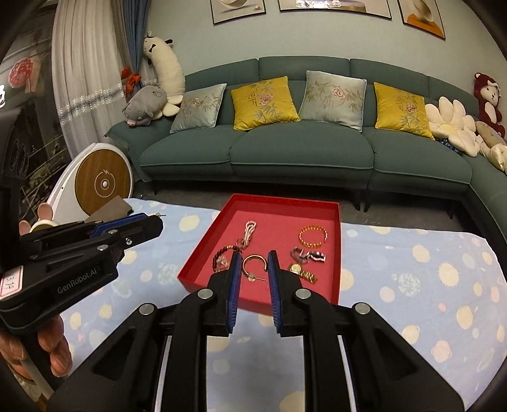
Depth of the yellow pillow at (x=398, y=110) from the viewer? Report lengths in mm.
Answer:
846 mm
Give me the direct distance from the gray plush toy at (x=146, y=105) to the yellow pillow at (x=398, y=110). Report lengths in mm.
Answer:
1665 mm
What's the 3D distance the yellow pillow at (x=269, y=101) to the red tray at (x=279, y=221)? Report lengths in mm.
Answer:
976 mm
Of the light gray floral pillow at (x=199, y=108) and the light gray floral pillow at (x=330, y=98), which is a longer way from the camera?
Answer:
The light gray floral pillow at (x=199, y=108)
